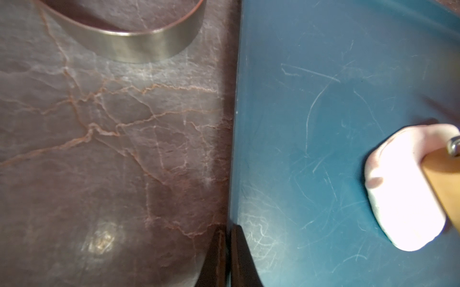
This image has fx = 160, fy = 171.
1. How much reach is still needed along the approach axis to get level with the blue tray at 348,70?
about 0.069 meters
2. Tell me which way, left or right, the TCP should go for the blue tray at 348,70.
right
